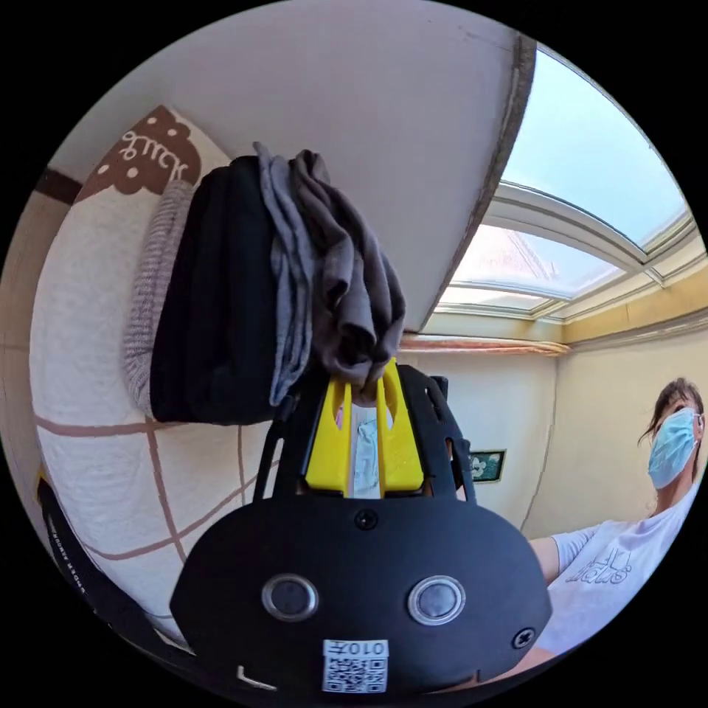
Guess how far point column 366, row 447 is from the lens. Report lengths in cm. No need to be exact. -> 196 cm
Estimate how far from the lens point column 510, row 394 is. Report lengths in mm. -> 2055 mm
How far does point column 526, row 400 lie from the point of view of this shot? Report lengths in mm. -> 1989 mm
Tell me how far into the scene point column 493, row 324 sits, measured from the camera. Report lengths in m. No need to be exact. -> 2.13 m
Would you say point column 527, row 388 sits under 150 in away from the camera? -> yes
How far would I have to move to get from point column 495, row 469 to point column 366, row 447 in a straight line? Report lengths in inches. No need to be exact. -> 66 in
